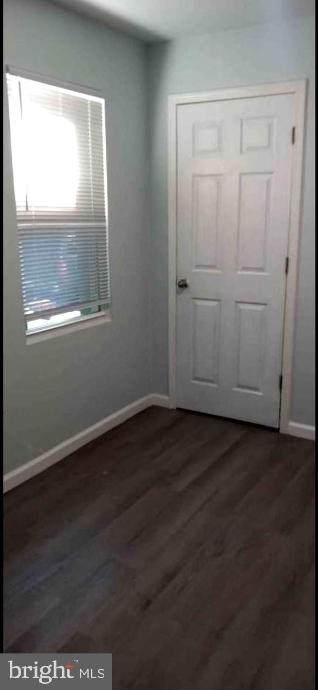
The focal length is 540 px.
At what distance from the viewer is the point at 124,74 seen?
3.11 metres

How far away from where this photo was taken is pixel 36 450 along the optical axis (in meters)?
2.82

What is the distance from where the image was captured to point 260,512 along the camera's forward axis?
2453 mm

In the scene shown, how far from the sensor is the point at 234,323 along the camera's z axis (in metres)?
3.33

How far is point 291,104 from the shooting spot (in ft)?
9.38

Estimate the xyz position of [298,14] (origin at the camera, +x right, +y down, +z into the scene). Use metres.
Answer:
(0.70, -1.67, 2.70)

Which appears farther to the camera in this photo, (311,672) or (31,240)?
(31,240)

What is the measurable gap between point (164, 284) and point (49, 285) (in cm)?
99

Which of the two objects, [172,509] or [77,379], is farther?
[77,379]

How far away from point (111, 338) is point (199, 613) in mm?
1805

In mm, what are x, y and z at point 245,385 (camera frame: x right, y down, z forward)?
(546, 254, 3377)

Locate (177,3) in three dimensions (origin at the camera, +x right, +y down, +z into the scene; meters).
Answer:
(0.09, -1.62, 2.53)

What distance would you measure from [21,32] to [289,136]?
4.75 feet

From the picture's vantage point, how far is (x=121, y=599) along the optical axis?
6.35 ft

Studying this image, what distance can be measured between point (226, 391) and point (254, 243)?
958 millimetres

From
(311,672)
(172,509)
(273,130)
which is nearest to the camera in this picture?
(311,672)

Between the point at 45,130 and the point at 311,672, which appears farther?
the point at 45,130

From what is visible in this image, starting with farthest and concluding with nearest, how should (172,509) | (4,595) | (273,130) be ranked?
(273,130)
(172,509)
(4,595)

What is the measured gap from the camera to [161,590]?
197 centimetres

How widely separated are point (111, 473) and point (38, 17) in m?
2.25

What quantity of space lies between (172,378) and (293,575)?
1793 mm

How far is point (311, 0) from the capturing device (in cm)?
250

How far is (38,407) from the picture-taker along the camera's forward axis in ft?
9.16
